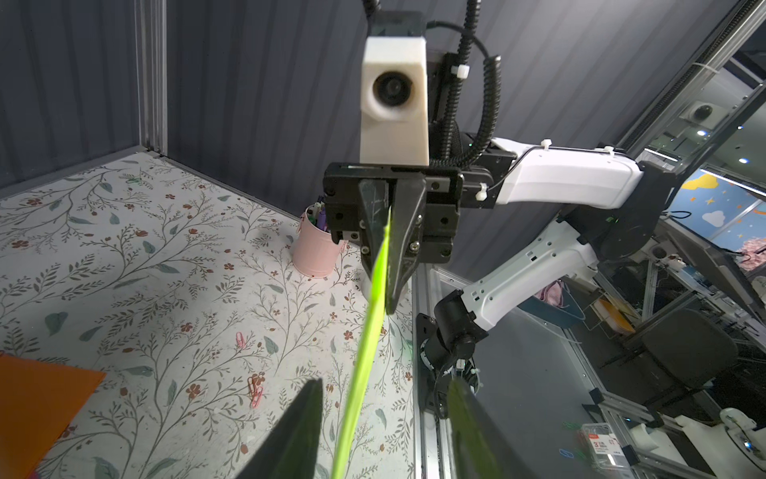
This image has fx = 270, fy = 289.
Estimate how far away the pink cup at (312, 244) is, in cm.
51.6
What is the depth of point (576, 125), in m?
0.590
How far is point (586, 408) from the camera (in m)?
0.627
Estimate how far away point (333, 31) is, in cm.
54.0
